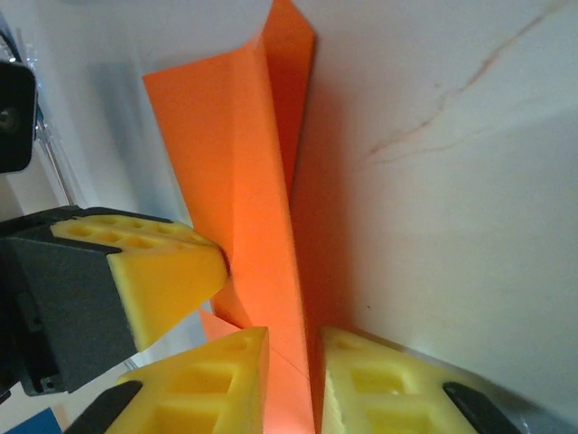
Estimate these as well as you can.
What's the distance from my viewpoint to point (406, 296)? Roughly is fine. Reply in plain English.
The estimated depth of point (406, 296) from the camera is 7 centimeters.

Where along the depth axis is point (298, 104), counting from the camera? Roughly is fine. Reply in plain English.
The distance from the camera to point (298, 104) is 8 centimeters.

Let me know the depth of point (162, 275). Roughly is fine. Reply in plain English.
Looking through the camera, point (162, 275) is about 12 centimeters away.

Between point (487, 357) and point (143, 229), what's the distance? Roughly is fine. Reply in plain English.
A string stretched from point (487, 357) to point (143, 229) would measure 13 centimeters.

